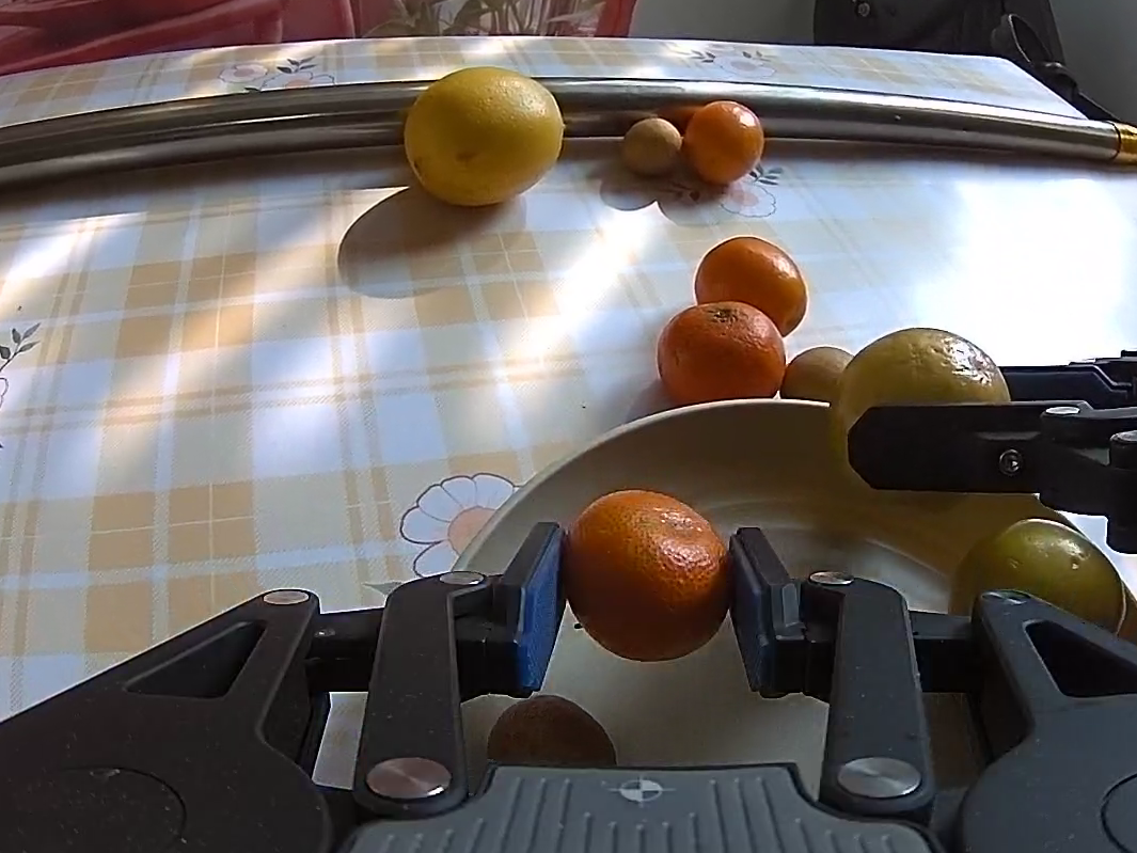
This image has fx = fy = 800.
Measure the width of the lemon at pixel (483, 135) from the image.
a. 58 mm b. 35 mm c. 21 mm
a.
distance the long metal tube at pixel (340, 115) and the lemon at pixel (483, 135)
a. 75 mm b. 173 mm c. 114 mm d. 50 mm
a.
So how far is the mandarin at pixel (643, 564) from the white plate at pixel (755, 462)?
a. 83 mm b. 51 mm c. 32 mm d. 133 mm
a.
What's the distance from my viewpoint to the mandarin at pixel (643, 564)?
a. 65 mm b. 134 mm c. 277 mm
b.
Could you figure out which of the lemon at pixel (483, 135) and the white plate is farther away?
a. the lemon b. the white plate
a.
